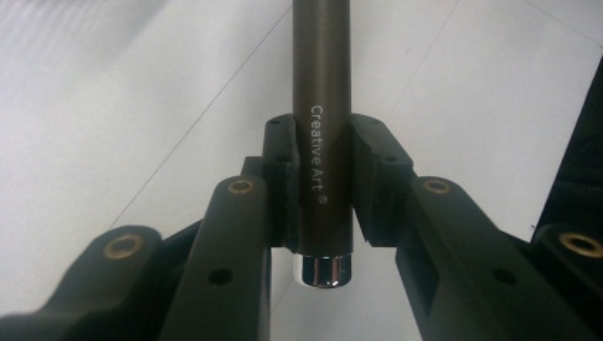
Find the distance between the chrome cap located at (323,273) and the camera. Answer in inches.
3.8 in.
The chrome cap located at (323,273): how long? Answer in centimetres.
1.9 cm.
